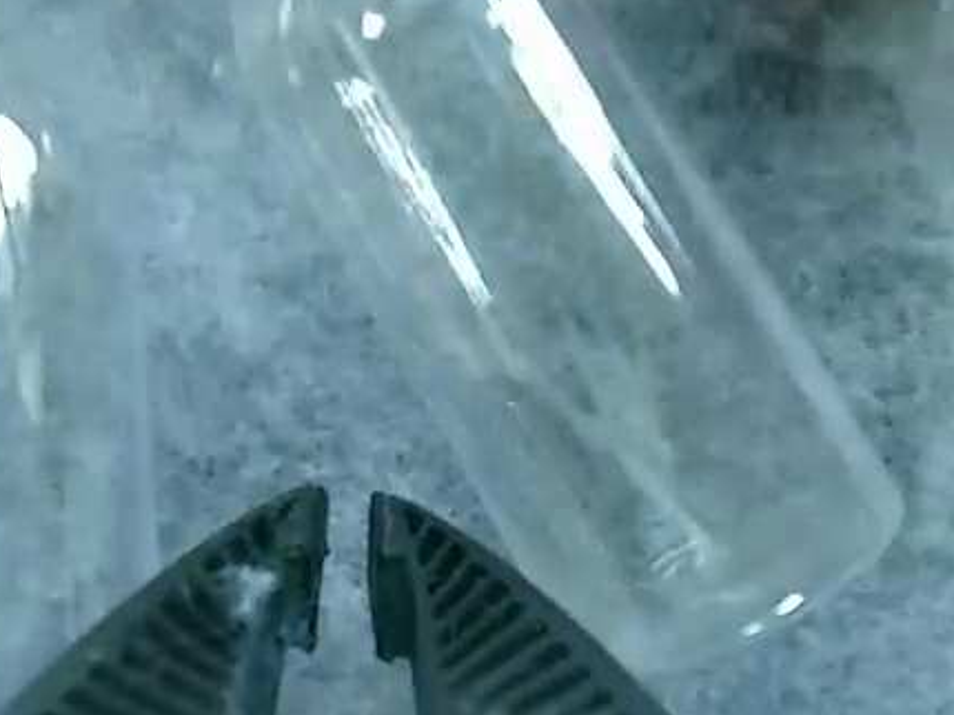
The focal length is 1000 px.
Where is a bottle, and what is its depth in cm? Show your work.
Position in the image: (673, 469)
Endpoints: (367, 294), (658, 118)
Apparent size = sqrt((658 - 367)^2 + (294 - 118)^2) = 340 px
Physical size: about 4.9 cm
Distance from the camera = focal length * physical size / apparent size = 1000 * 4.9 / 340 = 14.4 cm
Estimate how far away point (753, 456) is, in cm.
14.1
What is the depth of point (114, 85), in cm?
13.7
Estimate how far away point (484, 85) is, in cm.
14.3
